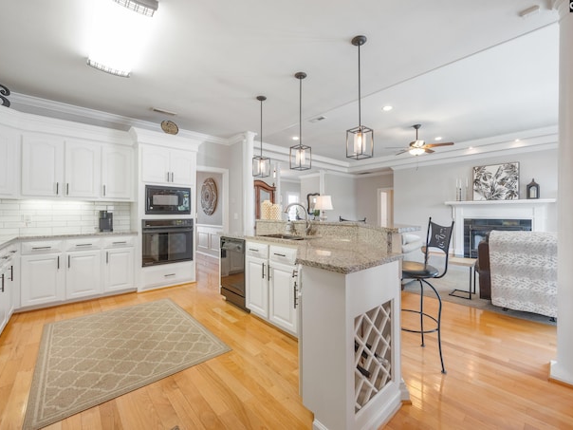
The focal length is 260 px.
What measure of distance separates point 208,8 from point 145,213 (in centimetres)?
292

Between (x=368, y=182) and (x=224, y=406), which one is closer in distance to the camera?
(x=224, y=406)

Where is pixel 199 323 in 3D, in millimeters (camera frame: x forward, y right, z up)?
(2861, -932, -1164)

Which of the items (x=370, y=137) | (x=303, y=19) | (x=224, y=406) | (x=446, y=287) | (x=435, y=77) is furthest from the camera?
(x=446, y=287)

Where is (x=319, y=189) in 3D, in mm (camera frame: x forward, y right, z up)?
(9455, 1181, 916)

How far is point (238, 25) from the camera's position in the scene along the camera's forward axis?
7.31ft

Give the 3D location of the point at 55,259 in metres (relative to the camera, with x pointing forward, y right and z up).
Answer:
(3.34, -2.89, -0.56)

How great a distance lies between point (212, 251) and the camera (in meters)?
6.98

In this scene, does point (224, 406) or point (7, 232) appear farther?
point (7, 232)

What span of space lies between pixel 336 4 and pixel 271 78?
47.6 inches

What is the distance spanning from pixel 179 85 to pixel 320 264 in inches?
119

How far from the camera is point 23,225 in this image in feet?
11.5

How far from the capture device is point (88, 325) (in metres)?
2.83

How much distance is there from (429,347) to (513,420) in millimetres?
809

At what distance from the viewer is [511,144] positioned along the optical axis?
19.5 feet

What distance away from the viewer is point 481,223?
21.3ft

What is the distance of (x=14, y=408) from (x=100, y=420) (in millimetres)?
595

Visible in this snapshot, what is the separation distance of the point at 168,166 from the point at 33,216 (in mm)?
1824

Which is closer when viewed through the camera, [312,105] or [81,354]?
[81,354]

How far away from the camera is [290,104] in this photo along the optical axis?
3812mm

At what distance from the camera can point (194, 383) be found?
6.19ft

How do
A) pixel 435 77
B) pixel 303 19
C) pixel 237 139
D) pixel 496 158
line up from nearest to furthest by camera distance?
pixel 303 19 < pixel 435 77 < pixel 237 139 < pixel 496 158

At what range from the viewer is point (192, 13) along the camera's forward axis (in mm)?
2091
